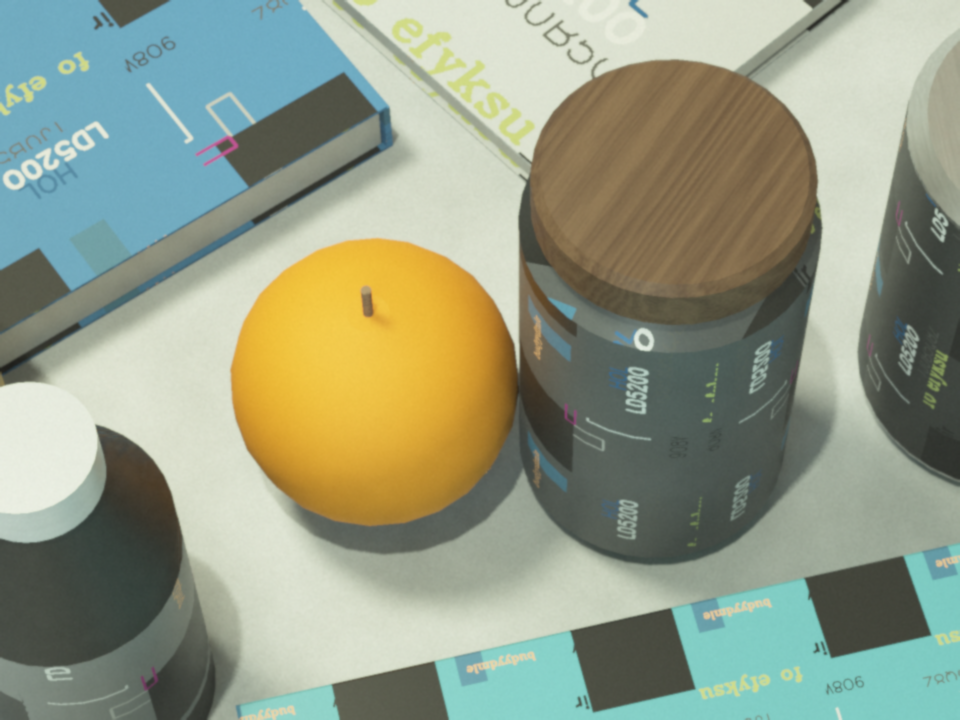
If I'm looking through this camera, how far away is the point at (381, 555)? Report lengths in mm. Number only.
657
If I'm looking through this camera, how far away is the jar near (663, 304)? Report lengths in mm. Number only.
551
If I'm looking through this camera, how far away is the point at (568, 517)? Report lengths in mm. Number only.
647
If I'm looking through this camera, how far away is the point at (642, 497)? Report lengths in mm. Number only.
622
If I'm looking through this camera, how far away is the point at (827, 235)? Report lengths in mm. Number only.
702
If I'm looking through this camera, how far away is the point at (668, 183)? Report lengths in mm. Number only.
560
